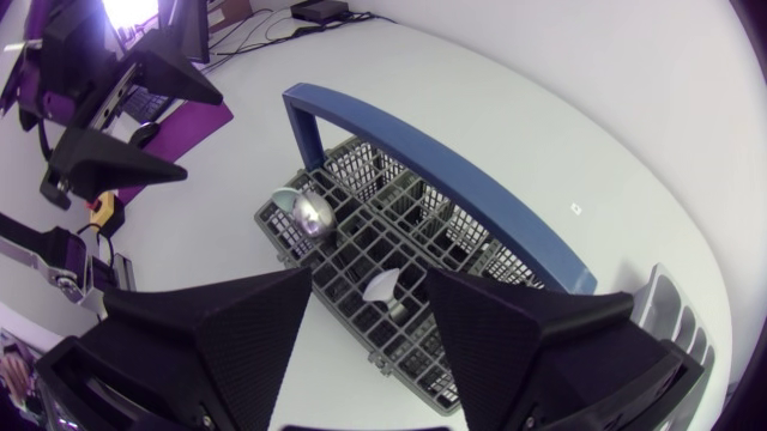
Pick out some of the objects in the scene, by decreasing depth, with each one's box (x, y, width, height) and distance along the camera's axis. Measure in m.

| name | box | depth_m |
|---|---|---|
| purple mat | [117, 102, 117, 103] | 0.525 |
| black computer mouse | [128, 122, 33, 26] | 0.502 |
| gray dishwasher cutlery basket | [255, 84, 341, 330] | 0.216 |

